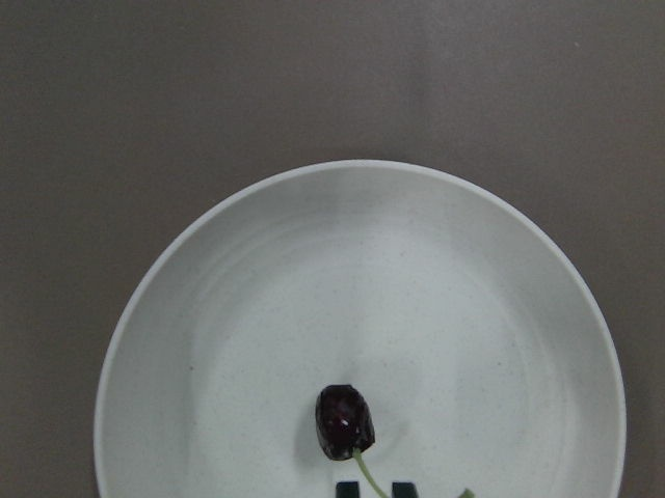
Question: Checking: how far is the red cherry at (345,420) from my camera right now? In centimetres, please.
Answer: Approximately 19.9 cm

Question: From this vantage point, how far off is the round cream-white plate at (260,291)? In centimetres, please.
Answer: Approximately 21.8 cm

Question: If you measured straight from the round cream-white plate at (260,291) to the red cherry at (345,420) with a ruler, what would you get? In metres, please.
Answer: Approximately 0.067 m

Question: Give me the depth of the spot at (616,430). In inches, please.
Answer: Approximately 7.6 in

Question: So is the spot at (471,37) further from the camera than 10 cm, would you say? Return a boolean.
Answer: True

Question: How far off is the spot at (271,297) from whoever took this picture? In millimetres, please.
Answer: Approximately 219 mm

